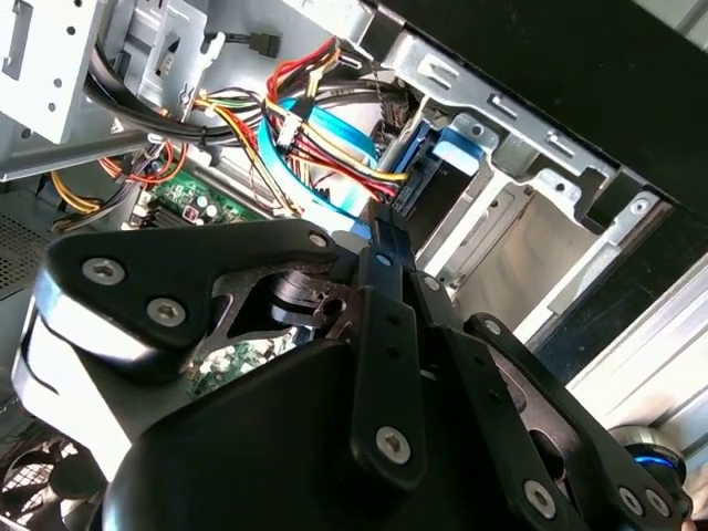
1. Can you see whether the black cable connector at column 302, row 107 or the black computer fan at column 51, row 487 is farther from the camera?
The black computer fan
